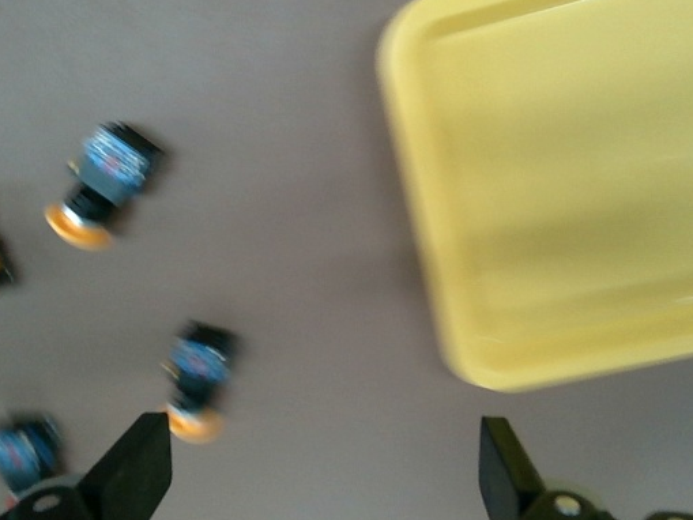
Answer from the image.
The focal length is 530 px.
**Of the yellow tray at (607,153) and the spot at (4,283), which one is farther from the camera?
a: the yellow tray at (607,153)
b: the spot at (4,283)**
b

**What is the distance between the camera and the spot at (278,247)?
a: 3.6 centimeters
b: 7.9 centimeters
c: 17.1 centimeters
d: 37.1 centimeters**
d

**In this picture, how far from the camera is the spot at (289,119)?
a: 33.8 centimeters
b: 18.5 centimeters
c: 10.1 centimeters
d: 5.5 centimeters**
a

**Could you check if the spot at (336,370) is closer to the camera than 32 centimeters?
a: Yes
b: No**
b

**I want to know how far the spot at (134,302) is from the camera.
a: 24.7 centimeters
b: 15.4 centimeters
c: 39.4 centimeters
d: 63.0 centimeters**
c

